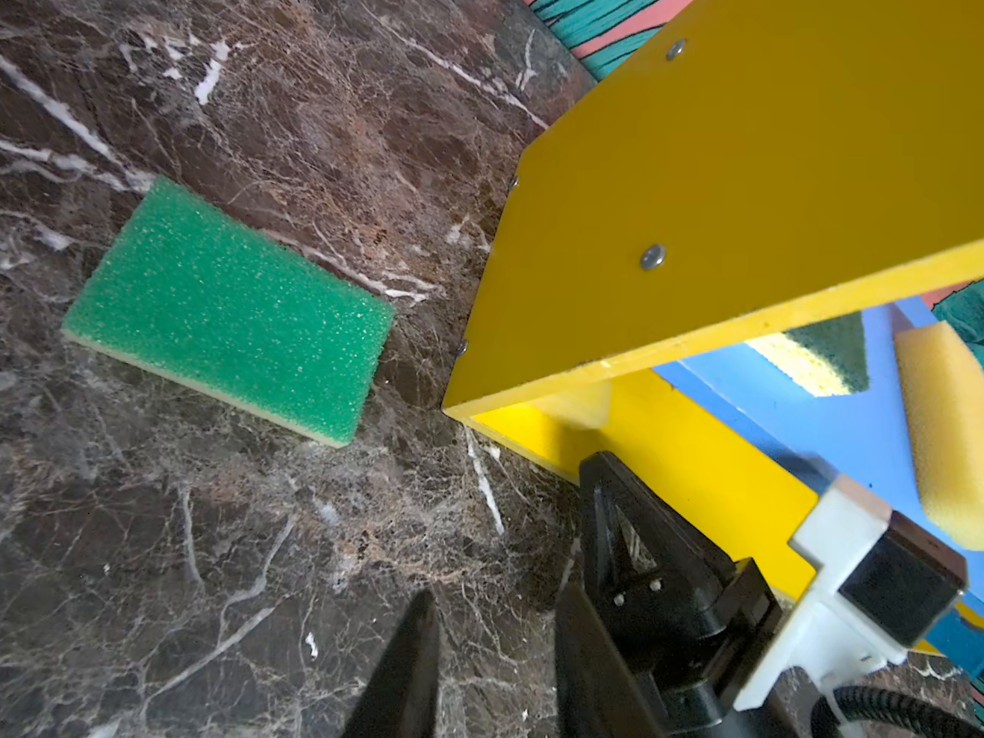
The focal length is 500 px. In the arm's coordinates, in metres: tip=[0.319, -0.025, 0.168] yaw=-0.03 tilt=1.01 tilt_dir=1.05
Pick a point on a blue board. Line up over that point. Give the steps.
Blue board: pixel (829, 437)
Where the gripper would land: (263, 577)
Offset right in the picture ≈ 0.202 m
Offset up in the picture ≈ 0.052 m
Picture right, in the arm's axes = (cos(yaw), sin(yaw)) = (cos(-0.03), sin(-0.03)) = (1.000, -0.030)
Picture up, in the arm's axes = (-sin(yaw), cos(yaw)) = (0.030, 1.000)
Move = offset right × picture right + offset up × picture up = 0.202 × (1.000, -0.030) + 0.052 × (0.030, 1.000) = (0.204, 0.046) m
New position = tip + move = (0.319, -0.025) + (0.204, 0.046) = (0.523, 0.021) m
Distance to move = √(0.204² + 0.046²) = 0.209 m
Lined up before moving (within 0.02 m)? 0.209 ≥ 0.02, so no
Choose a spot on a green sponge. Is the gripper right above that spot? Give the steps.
Green sponge: pixel (201, 303)
Where the gripper would land: (263, 577)
Offset right in the picture ≈ -0.044 m
Offset up in the picture ≈ 0.098 m
Picture right, in the arm's axes = (cos(yaw), sin(yaw)) = (cos(-0.03), sin(-0.03)) = (1.000, -0.030)
Picture up, in the arm's axes = (-sin(yaw), cos(yaw)) = (0.030, 1.000)
Move = offset right × picture right + offset up × picture up = -0.044 × (1.000, -0.030) + 0.098 × (0.030, 1.000) = (-0.041, 0.099) m
New position = tip + move = (0.319, -0.025) + (-0.041, 0.099) = (0.278, 0.074) m
Distance to move = √((-0.041)² + 0.099²) = 0.107 m
Lined up (within 0.02 m)? 0.107 ≥ 0.02, so no
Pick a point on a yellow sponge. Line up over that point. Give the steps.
Yellow sponge: pixel (963, 474)
Where the gripper would land: (263, 577)
Offset right in the picture ≈ 0.301 m
Offset up in the picture ≈ 0.040 m
Picture right, in the arm's axes = (cos(yaw), sin(yaw)) = (cos(-0.03), sin(-0.03)) = (1.000, -0.030)
Picture up, in the arm's axes = (-sin(yaw), cos(yaw)) = (0.030, 1.000)
Move = offset right × picture right + offset up × picture up = 0.301 × (1.000, -0.030) + 0.040 × (0.030, 1.000) = (0.302, 0.031) m
New position = tip + move = (0.319, -0.025) + (0.302, 0.031) = (0.621, 0.006) m
Distance to move = √(0.302² + 0.031²) = 0.304 m
Lined up before moving (within 0.02 m)? 0.304 ≥ 0.02, so no
